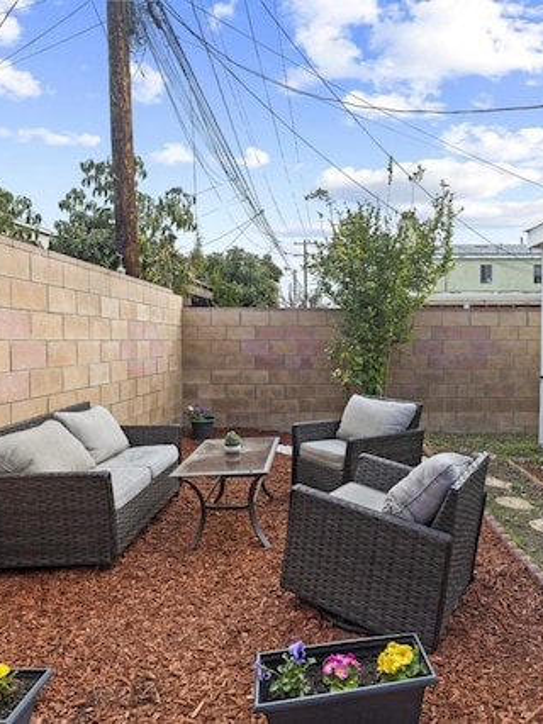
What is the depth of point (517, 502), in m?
4.52
